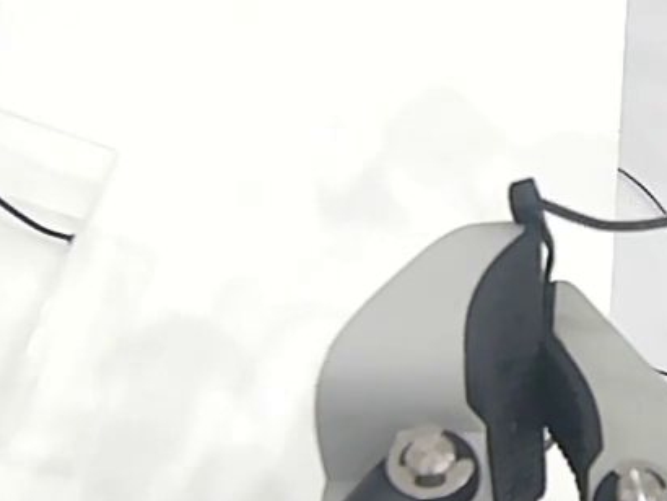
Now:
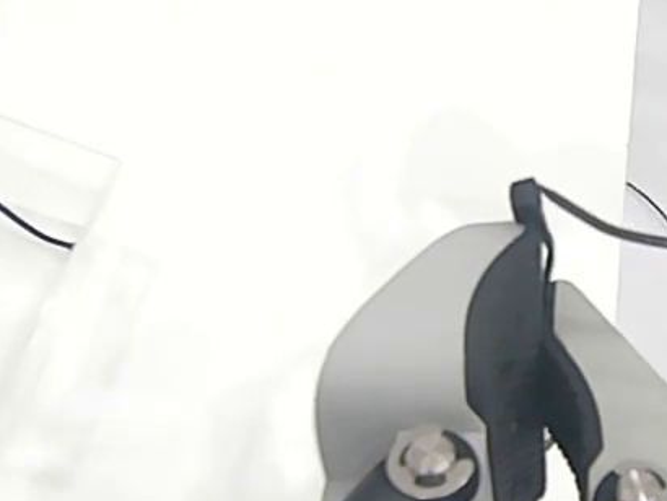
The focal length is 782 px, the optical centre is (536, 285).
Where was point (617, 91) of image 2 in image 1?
[607, 76]
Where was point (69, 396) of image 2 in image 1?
[72, 387]
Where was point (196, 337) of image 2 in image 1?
[196, 327]
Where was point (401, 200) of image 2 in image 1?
[395, 188]
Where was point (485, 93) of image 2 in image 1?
[477, 80]
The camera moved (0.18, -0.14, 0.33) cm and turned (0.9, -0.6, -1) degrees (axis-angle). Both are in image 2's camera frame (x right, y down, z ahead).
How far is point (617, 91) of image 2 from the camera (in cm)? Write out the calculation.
In image 1: (607, 76)
Lens distortion: small
Corrected for the turn = (607, 76) rotated by (-0.9, 0.6, 1) degrees = (618, 90)
Disparity in x = 618 − 617 = 1 px, too small to triangulate
Depth by eye ≈ 53.0 cm
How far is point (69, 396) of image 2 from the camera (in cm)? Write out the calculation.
In image 1: (72, 387)
Lens distortion: too large to triangulate
Depth by eye ≈ 24.9 cm
